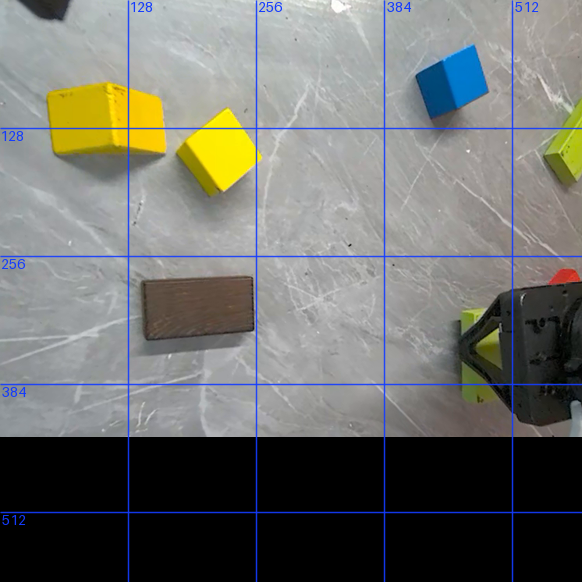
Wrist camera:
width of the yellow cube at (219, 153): 1.4 in
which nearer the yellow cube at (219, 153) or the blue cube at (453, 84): The yellow cube
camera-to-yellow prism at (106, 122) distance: 9.9 in
